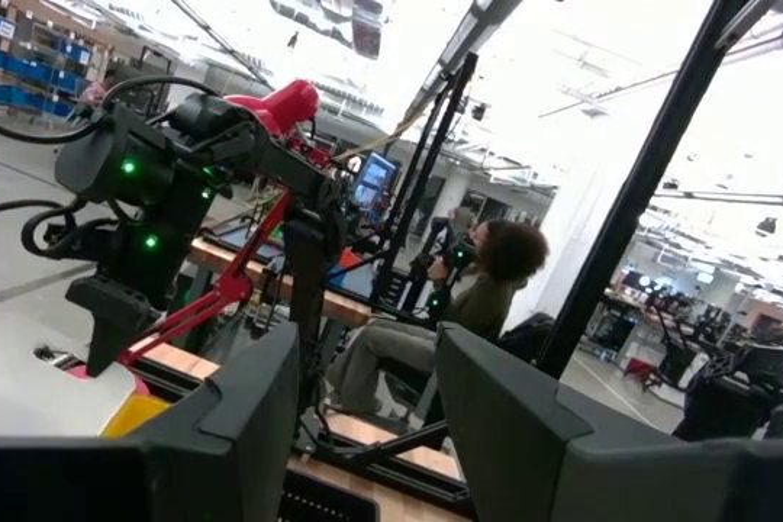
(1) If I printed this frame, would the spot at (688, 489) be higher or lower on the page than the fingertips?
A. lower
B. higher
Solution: A
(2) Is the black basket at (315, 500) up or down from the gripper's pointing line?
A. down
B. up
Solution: A
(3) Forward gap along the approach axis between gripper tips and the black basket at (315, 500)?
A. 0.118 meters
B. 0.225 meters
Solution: B
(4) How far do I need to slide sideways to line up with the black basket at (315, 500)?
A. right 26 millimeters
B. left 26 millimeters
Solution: B
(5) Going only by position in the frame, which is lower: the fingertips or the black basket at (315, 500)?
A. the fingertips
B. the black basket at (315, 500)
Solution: B
